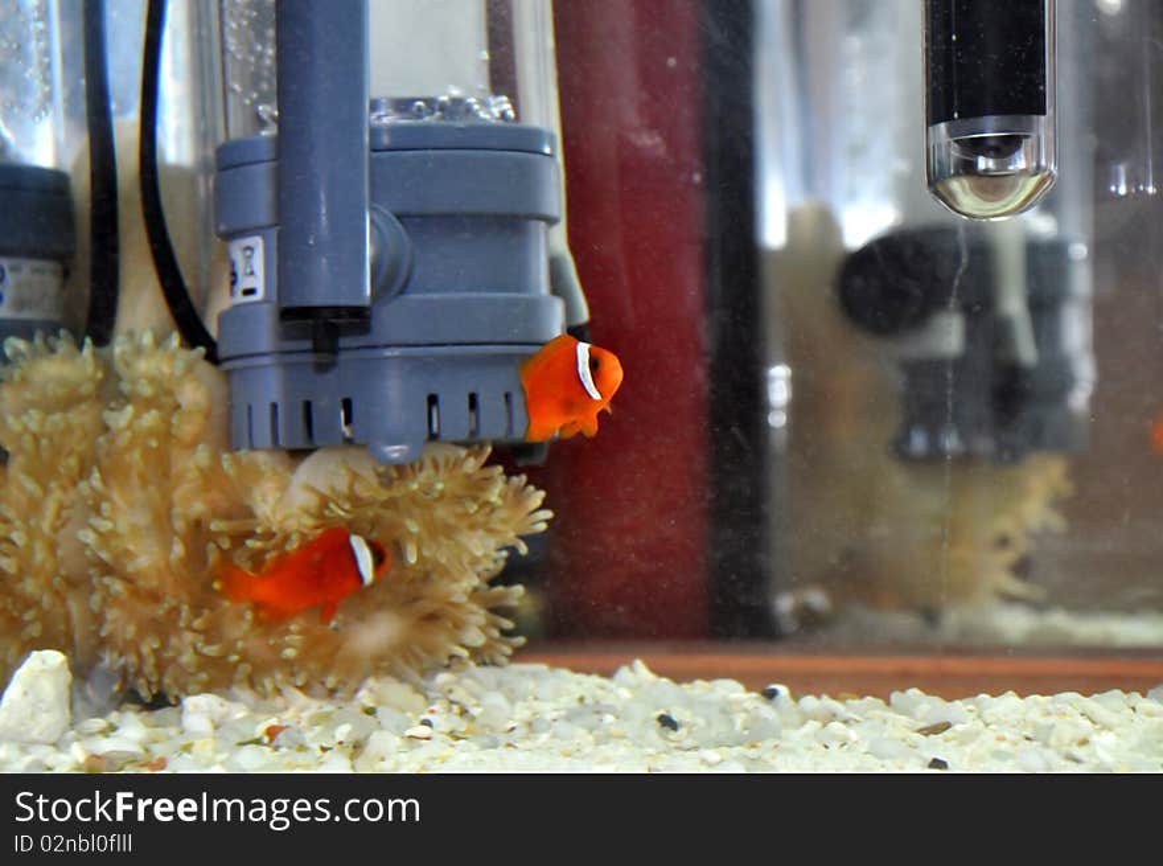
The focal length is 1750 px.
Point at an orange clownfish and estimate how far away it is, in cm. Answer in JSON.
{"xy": [308, 575], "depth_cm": 49.7}
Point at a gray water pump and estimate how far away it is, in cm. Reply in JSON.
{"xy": [419, 294], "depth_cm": 47.7}
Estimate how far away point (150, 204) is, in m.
0.537
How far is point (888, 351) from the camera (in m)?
0.562
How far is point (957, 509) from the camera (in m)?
0.562
